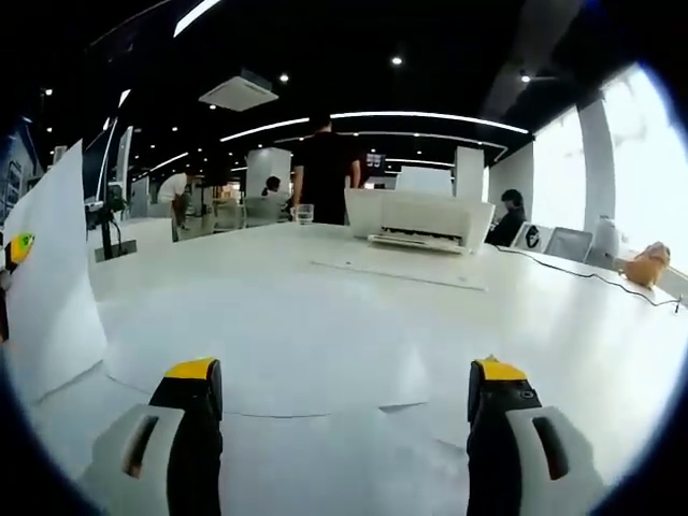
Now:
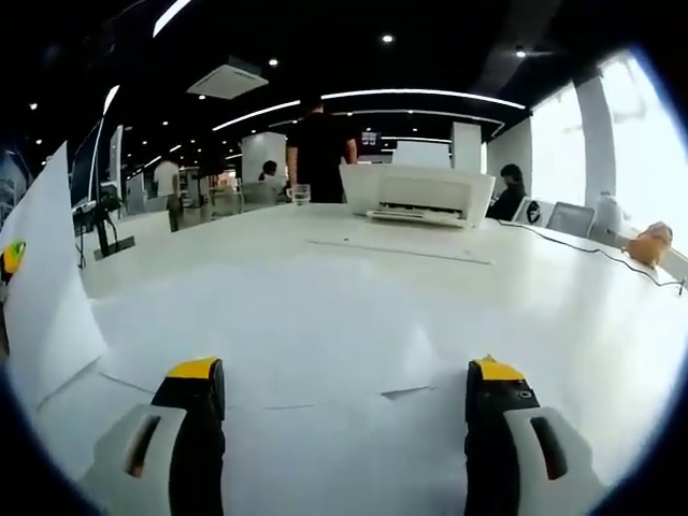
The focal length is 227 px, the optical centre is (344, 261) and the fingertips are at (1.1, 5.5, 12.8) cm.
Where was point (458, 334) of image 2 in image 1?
[453, 355]
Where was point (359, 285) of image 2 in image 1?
[359, 308]
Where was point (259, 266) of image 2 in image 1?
[263, 284]
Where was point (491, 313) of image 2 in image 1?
[485, 337]
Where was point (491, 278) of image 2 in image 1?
[487, 304]
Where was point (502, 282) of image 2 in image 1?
[498, 306]
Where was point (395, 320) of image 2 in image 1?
[392, 342]
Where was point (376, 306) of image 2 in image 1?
[375, 328]
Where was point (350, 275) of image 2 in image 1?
[350, 296]
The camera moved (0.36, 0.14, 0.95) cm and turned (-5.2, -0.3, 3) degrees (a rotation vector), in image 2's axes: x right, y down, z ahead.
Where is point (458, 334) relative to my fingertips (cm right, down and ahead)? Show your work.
In image 1: (453, 355)
Lens distortion: too large to triangulate
Estimated depth ≈ 14.1 cm
Right of the camera ≈ 8.1 cm
Down from the camera ≈ 5.2 cm
Offset = (right, down, depth) − fingertips = (8.1, 5.2, 14.1) − (1.1, 5.5, 12.8) = (7.0, -0.3, 1.3) cm
Would the fingertips close on that exact spot? no
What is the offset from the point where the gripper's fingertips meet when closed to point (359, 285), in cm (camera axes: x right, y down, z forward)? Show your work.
In image 1: (359, 308)
Lens distortion: small
Without the rotation = (359, 308) rotated by (5.2, 0.3, -3) degrees = (362, 286)
Shift in x = 362 − 359 = 3 px, too small to triangulate
Estimated depth ≈ 22.0 cm
Right of the camera = (x − centre x) × depth / focal length = (359 − 344) × 22.0 / 227 = 1.5 cm
Down from the camera = (y − centre y) × depth / focal length = (285 − 261) × 22.0 / 227 = 2.3 cm
Offset = (right, down, depth) − fingertips = (1.5, 2.3, 22.0) − (1.1, 5.5, 12.8) = (0.4, -3.2, 9.2) cm
Would the fingertips close on that exact spot? no
